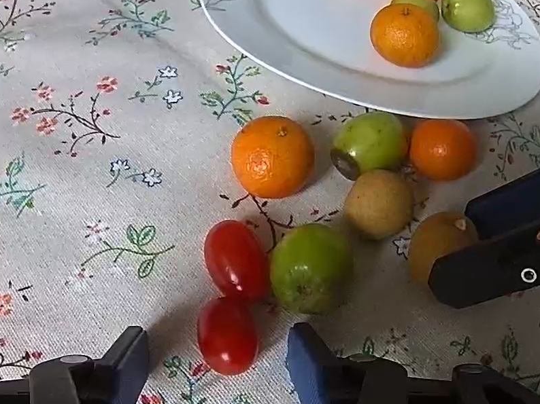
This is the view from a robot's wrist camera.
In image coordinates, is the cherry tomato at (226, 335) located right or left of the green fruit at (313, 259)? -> left
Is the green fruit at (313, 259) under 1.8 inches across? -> yes
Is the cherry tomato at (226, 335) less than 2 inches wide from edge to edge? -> yes
